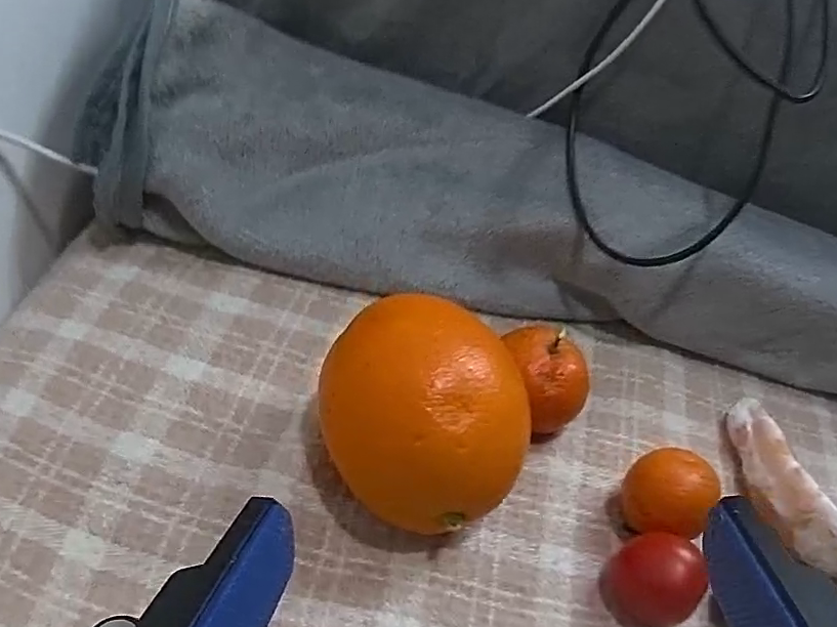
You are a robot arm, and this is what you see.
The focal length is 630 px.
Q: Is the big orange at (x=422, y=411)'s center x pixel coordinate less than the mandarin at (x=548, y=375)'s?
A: yes
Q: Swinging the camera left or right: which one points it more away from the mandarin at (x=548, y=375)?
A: left
